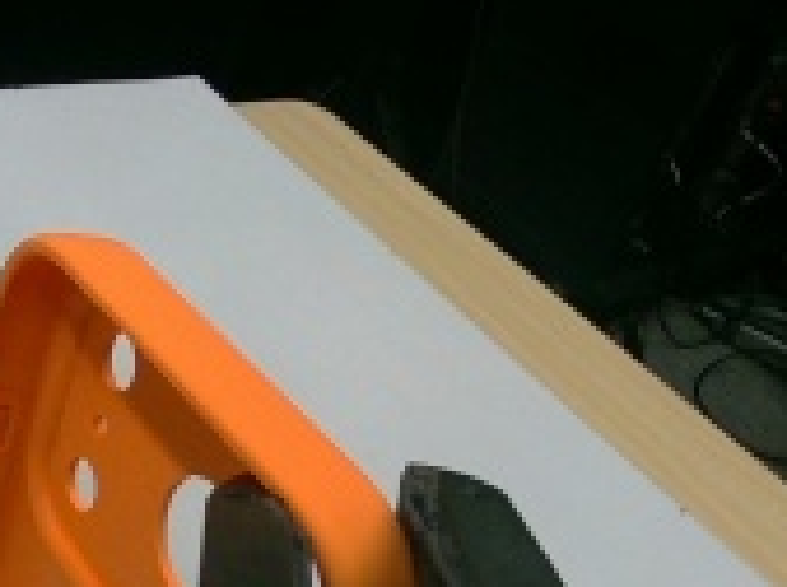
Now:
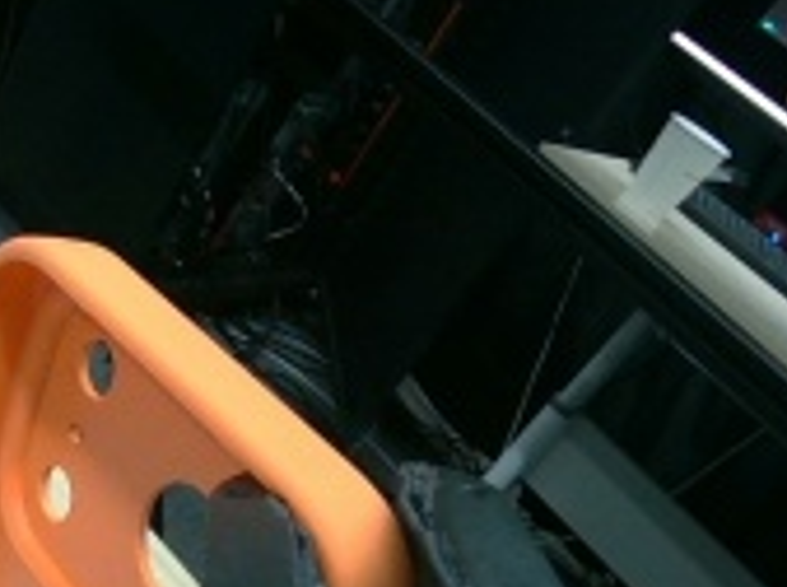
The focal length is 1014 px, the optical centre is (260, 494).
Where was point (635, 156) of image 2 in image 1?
out of view
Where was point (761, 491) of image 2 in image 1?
out of view
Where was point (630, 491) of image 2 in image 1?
out of view
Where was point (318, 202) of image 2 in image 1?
out of view
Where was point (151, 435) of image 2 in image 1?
moved
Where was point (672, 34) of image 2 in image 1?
out of view
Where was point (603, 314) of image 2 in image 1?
out of view
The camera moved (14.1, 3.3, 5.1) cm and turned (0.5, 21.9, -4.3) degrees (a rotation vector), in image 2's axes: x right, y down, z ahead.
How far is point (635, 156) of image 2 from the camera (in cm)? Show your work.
Match in image 1: out of view, so can't triangulate
Depth ~ 141.6 cm
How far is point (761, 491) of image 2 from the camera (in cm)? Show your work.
Match in image 1: out of view, so can't triangulate
Depth ~ 158.2 cm
